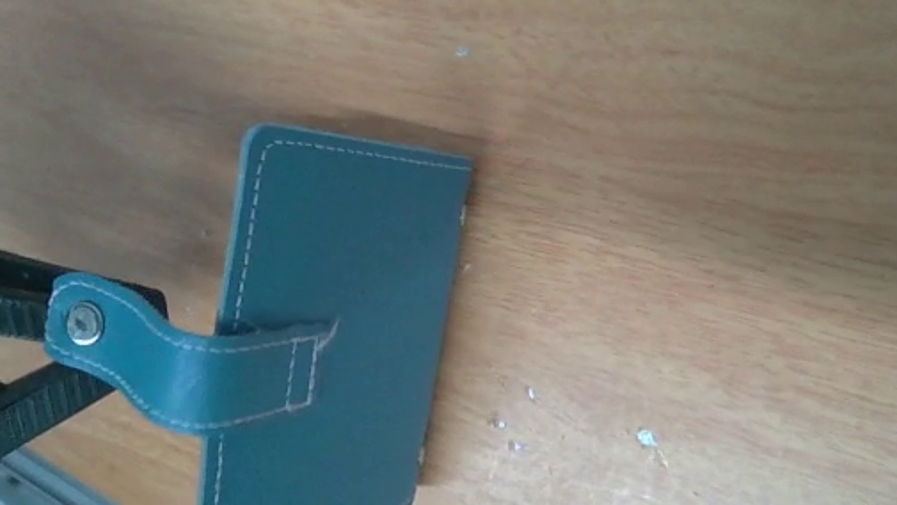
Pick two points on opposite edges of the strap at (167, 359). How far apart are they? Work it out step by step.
Actual size ≈ 5.6 cm
Edges: (47, 335), (315, 389)
Size in the image = √((315 − 47)² + (389 − 335)²) = 273 px
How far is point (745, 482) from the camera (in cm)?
17.6
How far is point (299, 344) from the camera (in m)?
0.144
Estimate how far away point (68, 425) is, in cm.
30.5
